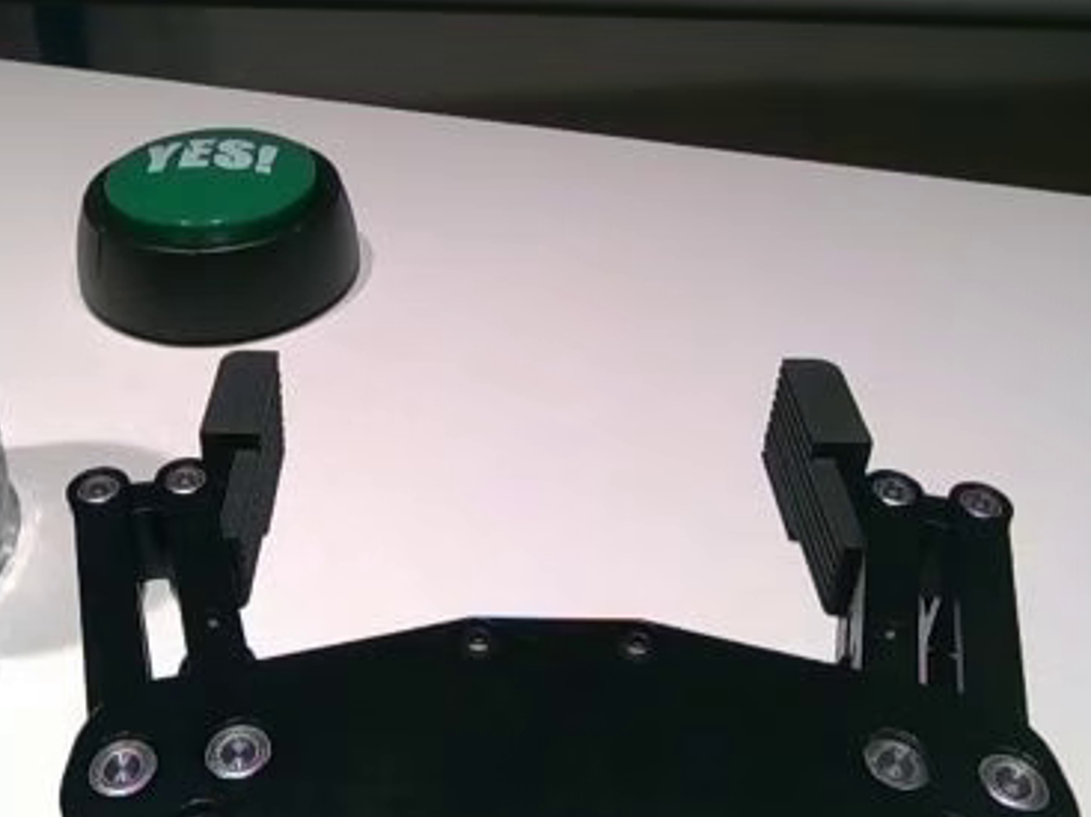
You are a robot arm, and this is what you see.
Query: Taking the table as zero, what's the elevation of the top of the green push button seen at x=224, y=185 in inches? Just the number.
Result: 1.6
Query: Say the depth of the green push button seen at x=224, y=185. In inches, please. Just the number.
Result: 13.8
